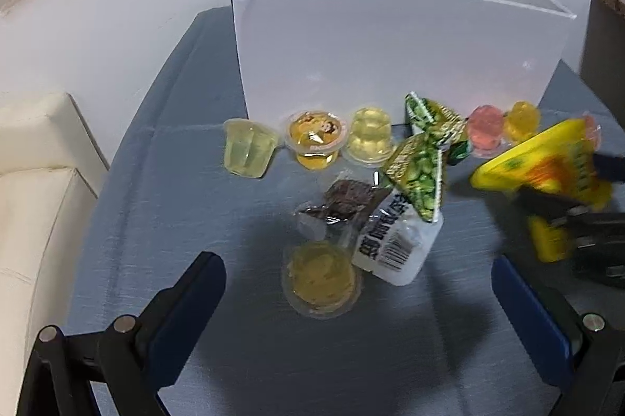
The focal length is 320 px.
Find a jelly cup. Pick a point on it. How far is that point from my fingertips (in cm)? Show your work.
Where the fingertips would meet: at (360, 244), depth ≈ 13.1 cm
Jelly cup: at (251, 144), depth ≈ 21.5 cm
Ahead = object depth - fingertip depth = 21.5 - 13.1 = 8.4 cm
Right of the fingertips ≈ -7.5 cm
Down from the fingertips ≈ -4.6 cm
Distance = √(ahead² + right² + down²) = √(8.4² + (-7.5)² + (-4.6)²) = 12.2 cm
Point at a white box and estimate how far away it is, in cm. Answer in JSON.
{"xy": [342, 28], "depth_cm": 20.0}
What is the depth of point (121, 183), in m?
0.210
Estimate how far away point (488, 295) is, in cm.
18.1
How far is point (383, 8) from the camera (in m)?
0.195
